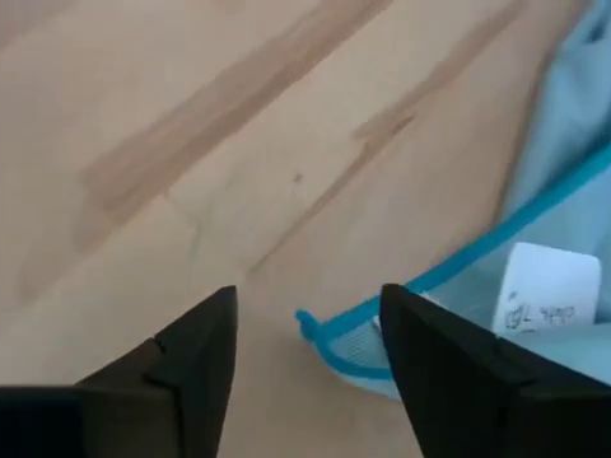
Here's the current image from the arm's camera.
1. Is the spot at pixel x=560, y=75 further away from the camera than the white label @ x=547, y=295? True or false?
True.
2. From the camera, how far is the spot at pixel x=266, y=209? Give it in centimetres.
Somewhere near 16.0 centimetres.
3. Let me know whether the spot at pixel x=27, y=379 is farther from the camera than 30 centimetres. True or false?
False.
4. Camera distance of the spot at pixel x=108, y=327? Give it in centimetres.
The camera is 13.4 centimetres from the spot at pixel x=108, y=327.
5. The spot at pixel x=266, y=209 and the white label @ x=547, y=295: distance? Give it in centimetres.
That's roughly 10.8 centimetres.
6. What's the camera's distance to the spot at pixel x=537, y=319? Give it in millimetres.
I'd say 158 millimetres.
